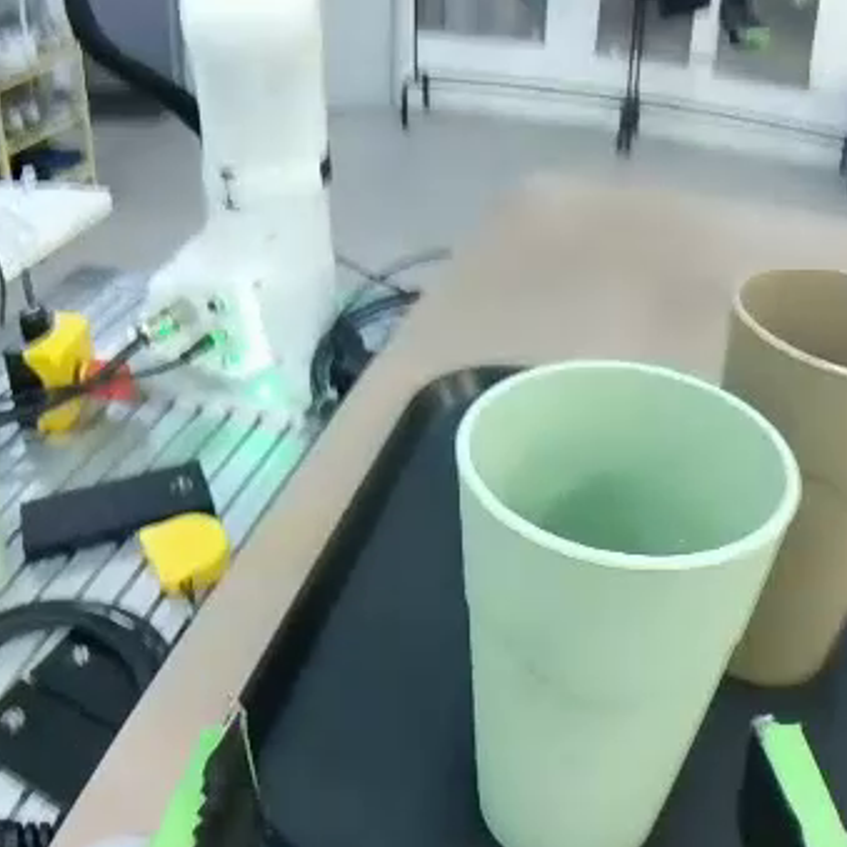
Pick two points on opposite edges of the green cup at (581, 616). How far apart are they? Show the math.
Real size: about 7.5 cm
Edge pixels: (471, 624), (755, 606)
Apparent size = sqrt((755 - 471)^2 + (624 - 606)^2) = 285 px
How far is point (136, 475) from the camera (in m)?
0.673
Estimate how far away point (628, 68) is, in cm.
358.4
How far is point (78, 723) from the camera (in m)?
0.489
